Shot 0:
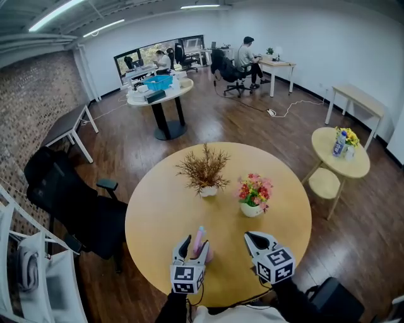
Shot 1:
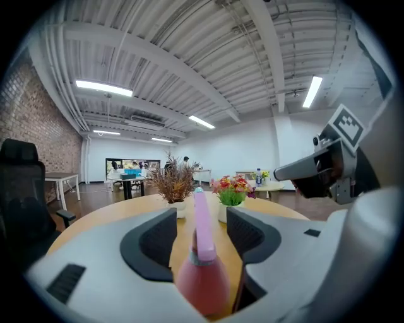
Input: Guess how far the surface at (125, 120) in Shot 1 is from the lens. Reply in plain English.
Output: Seen from the camera, the surface at (125, 120) in Shot 1 lies at a depth of 10.2 feet.
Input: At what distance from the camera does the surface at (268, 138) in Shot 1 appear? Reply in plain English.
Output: Seen from the camera, the surface at (268, 138) in Shot 1 lies at a depth of 11.4 feet.
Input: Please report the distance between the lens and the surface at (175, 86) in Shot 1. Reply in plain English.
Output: The camera's distance to the surface at (175, 86) in Shot 1 comes out to 7.4 feet.
